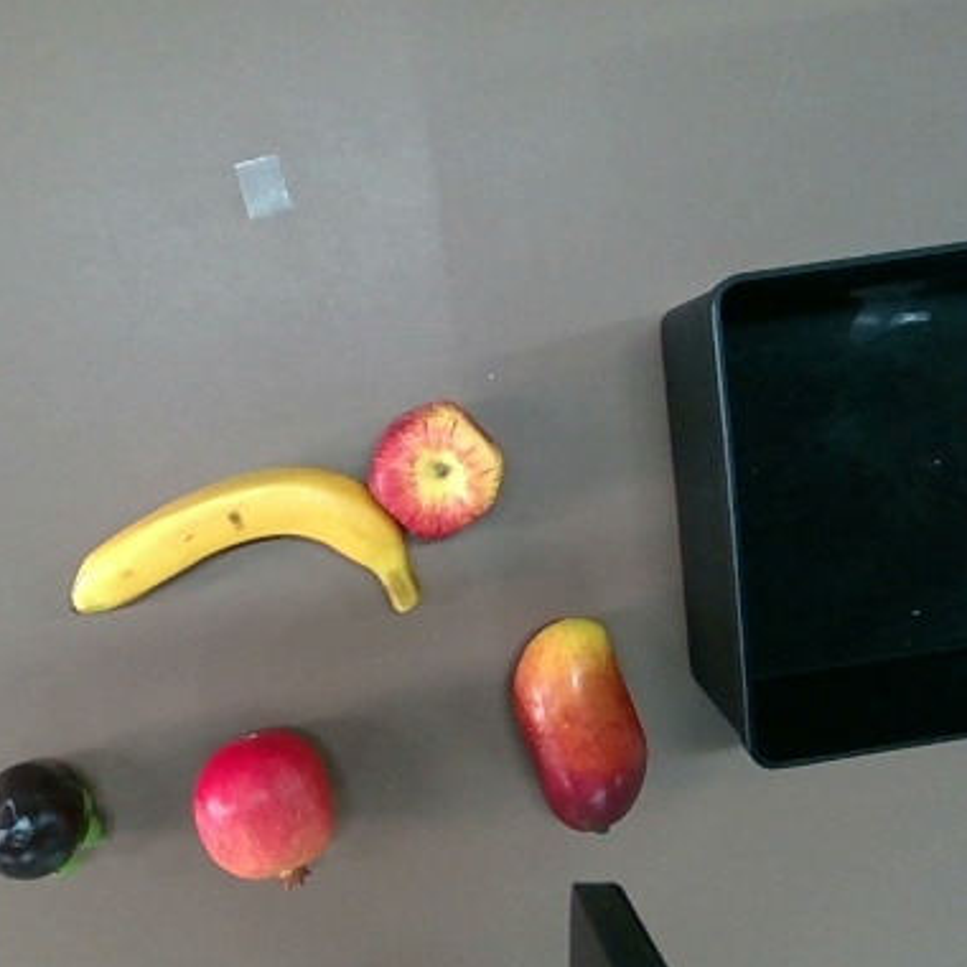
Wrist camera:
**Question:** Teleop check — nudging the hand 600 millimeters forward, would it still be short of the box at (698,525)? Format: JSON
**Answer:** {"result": false}

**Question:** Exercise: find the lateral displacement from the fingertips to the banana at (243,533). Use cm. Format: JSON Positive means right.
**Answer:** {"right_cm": -4.7}

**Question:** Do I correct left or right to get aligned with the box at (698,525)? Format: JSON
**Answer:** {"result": "right"}

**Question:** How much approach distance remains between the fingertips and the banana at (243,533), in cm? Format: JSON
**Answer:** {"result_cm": 36.4}

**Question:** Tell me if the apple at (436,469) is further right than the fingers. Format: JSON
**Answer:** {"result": true}

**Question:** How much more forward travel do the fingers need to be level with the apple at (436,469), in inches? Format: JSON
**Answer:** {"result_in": 13.3}

